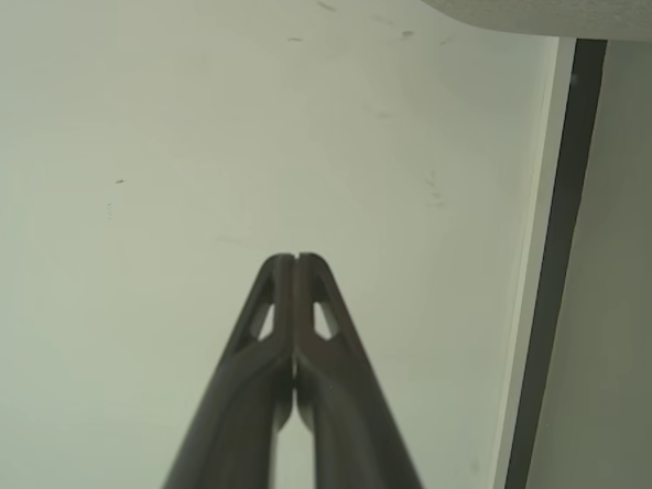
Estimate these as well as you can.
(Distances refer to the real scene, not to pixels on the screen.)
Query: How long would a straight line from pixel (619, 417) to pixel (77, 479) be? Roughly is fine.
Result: 79 centimetres
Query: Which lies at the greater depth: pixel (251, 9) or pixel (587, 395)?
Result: pixel (587, 395)
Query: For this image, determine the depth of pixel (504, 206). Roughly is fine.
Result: 73 centimetres
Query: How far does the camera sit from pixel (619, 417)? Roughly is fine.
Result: 69 centimetres
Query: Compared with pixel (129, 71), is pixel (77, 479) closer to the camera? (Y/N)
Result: N
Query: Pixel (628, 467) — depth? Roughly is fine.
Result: 68 centimetres
